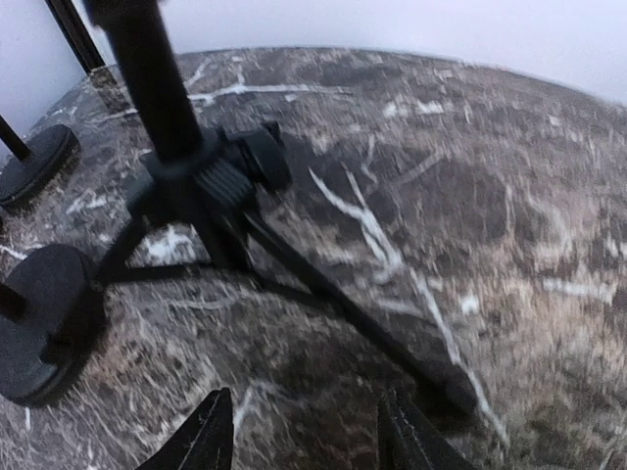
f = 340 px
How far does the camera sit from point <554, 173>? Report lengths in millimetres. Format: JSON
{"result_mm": 161}
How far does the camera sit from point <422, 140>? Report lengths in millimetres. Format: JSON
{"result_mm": 193}
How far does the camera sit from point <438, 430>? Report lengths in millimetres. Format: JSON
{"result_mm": 106}
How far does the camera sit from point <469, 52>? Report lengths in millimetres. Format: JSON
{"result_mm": 261}
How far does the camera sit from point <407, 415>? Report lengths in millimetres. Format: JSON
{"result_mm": 73}
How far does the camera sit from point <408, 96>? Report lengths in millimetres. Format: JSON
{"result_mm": 222}
